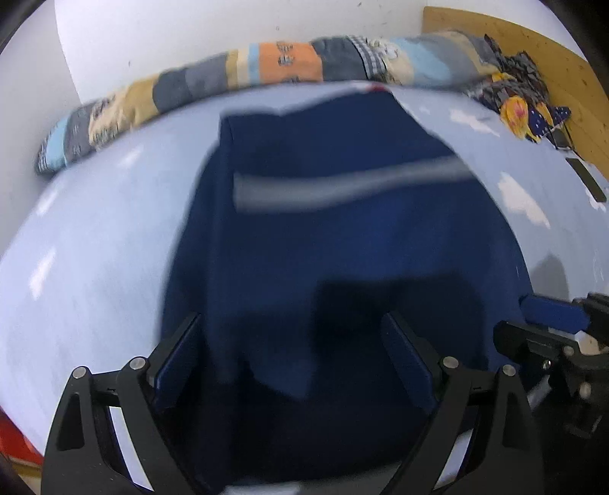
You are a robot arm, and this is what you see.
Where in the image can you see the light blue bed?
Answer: x=95, y=236
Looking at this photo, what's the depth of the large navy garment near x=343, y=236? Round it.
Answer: approximately 11 centimeters
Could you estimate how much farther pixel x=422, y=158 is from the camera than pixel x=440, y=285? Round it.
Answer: approximately 5 centimeters
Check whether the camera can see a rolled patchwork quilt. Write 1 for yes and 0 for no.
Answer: 1
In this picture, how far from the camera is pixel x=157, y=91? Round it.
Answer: approximately 43 centimeters
